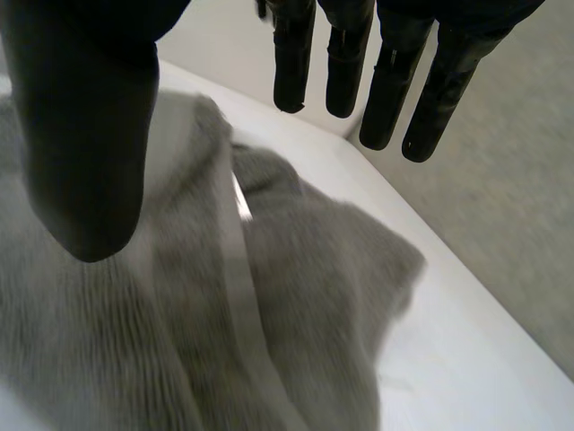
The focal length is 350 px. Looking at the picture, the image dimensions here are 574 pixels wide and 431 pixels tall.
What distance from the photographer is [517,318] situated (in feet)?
1.901

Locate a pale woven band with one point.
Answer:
(241, 270)

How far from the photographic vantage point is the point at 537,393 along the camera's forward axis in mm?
430

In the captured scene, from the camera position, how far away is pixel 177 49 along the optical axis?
0.626m

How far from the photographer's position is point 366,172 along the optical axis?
76.9 centimetres

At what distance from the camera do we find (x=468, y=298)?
0.539 meters

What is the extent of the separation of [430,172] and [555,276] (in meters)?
0.291

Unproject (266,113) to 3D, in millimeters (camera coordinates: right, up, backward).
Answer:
(-34, 196, -700)

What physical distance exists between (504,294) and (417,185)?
0.272 m

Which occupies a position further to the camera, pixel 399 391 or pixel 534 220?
pixel 534 220

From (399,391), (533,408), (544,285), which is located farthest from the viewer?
(544,285)

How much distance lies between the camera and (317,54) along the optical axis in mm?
738

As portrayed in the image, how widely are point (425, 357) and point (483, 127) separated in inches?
19.81

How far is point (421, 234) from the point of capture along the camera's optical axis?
650 millimetres

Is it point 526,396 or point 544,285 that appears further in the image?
point 544,285

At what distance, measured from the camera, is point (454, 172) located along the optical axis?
0.704 meters

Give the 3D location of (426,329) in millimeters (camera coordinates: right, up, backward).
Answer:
(162, -132, -399)

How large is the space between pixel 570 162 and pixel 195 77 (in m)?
0.651
